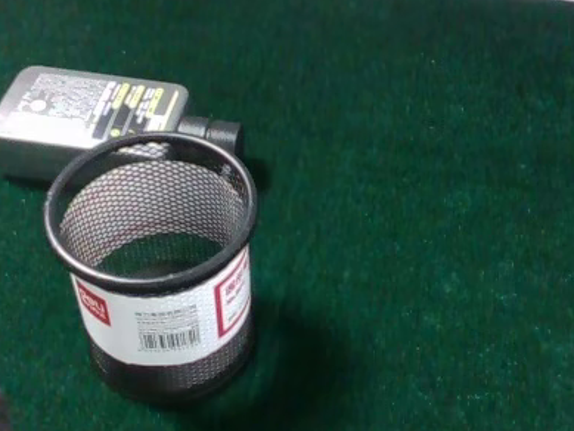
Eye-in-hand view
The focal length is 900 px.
Prompt: Checking: how far is point (440, 5) from my camera right now? (Unit: cm) Digits only.
Response: 64.8

Prompt: Checking: how far is point (570, 19) from my camera right now? (Unit: cm) Digits only.
Response: 63.5

Prompt: Checking: how far is point (248, 204) from my camera right now? (Unit: cm) Digits only.
Response: 38.3

Prompt: Checking: how far is point (77, 104) from my camera right now? (Unit: cm) Digits only.
Response: 51.7

Prompt: Checking: how far is point (418, 146) from my camera right now? (Unit: cm) Digits only.
Response: 54.6

Prompt: Checking: how far is point (108, 394) from my camera right now? (Unit: cm) Digits only.
Response: 42.9

Prompt: Any idea how far point (303, 222) is from point (77, 104)? (Unit: cm) Digits only.
Response: 14.4

